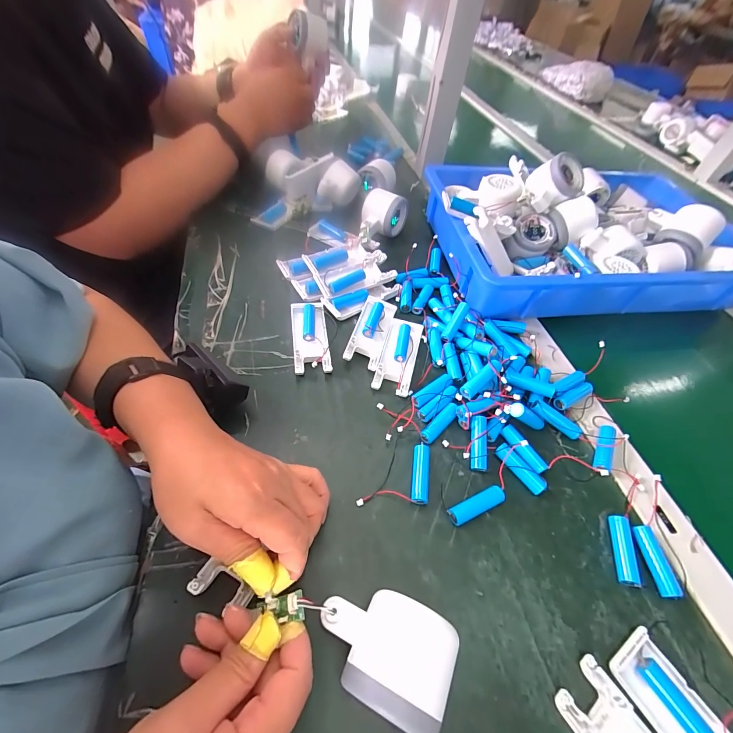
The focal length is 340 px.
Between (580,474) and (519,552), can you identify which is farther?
(580,474)

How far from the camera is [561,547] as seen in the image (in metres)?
0.286

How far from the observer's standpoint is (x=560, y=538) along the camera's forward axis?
0.290 metres

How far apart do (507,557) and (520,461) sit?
8.1 cm

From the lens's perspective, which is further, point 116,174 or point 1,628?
point 116,174

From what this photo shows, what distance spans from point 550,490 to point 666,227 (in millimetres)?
439

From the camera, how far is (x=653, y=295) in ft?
1.389

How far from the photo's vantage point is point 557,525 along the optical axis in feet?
0.975

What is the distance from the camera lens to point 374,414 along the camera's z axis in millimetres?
347

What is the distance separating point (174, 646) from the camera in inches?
8.96

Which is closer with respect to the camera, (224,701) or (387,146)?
(224,701)

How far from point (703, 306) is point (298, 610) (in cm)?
61.3

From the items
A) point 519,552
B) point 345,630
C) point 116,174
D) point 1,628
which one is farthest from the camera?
point 116,174

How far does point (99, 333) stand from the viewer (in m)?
0.282

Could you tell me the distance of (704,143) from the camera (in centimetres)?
85.4

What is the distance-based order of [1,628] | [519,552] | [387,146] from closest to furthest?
[1,628]
[519,552]
[387,146]

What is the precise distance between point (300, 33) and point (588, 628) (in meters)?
0.857

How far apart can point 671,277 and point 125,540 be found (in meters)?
0.592

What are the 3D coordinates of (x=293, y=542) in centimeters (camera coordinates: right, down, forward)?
(-4.5, 10.8, 21.1)

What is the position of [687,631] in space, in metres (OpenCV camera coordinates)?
(0.237, 0.196, 0.255)

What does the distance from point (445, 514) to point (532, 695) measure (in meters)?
0.120

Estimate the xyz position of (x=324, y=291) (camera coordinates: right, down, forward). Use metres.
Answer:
(-0.052, -0.094, 0.426)

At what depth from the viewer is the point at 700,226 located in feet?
1.494
